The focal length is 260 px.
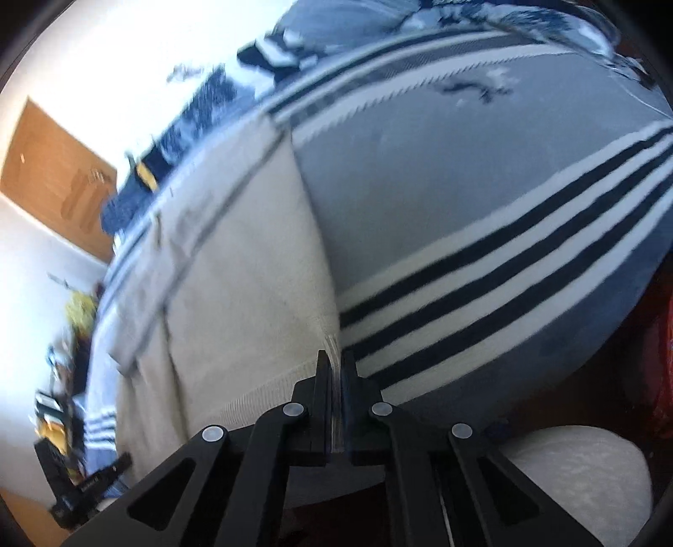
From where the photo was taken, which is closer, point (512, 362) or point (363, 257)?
point (512, 362)

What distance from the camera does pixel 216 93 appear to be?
0.663 m

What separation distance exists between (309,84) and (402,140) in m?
0.420

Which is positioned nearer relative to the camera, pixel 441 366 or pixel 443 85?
pixel 441 366

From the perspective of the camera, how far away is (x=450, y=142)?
0.197 meters

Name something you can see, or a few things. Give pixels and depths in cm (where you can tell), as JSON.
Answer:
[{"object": "pale cushion", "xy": [589, 471]}, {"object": "wooden door", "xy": [55, 181]}, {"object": "blanket", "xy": [463, 202], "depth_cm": 16.9}]

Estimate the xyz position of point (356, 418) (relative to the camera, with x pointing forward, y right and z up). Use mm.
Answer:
(79, 8, -43)

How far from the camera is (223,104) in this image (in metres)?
0.683

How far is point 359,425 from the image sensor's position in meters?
0.076

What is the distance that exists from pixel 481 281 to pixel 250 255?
0.215 m

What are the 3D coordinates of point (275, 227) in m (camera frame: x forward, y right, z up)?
(0.255, -0.058, 0.064)

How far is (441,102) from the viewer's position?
0.745 feet

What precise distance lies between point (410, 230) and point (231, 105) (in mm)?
885

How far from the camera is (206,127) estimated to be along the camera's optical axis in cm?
73.2

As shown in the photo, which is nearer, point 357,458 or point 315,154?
point 357,458

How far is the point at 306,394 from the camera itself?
0.095 m

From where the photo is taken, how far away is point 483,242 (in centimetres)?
15.2

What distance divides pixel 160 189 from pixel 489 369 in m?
1.069
